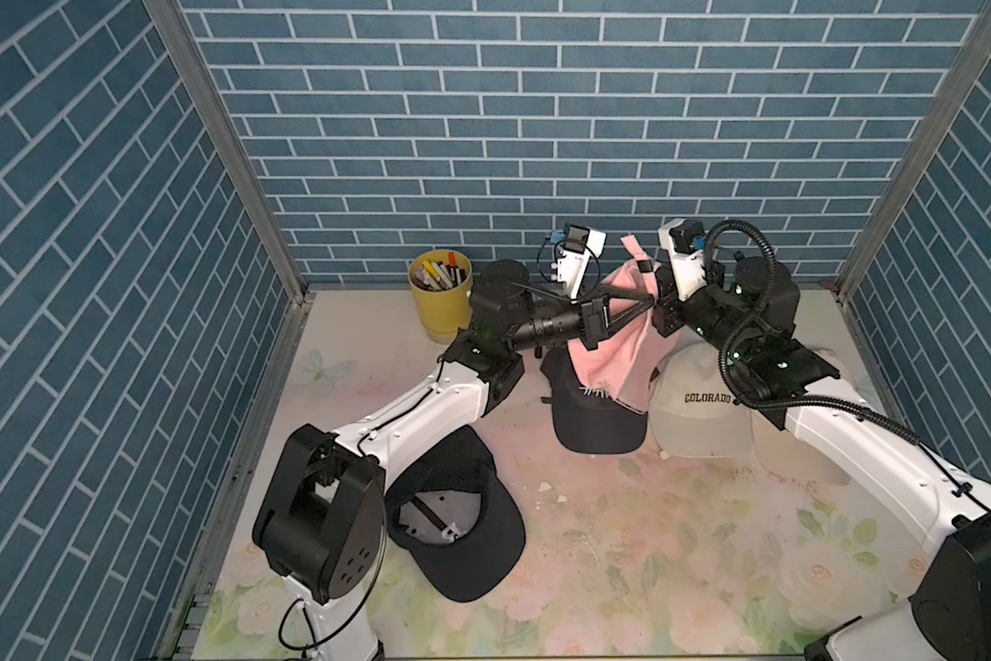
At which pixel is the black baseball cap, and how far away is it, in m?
(450, 504), 0.916 m
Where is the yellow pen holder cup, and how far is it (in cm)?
(439, 297), 104.8 cm
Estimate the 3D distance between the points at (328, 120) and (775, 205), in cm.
82.8
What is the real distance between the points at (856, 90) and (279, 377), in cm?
114.4
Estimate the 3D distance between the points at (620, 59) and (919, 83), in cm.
49.3
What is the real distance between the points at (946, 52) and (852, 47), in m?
0.154
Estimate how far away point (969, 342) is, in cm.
91.2
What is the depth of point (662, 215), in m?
1.133
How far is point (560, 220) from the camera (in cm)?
113.6
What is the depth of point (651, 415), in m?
1.025
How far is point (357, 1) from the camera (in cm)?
83.0
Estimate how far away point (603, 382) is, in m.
0.809
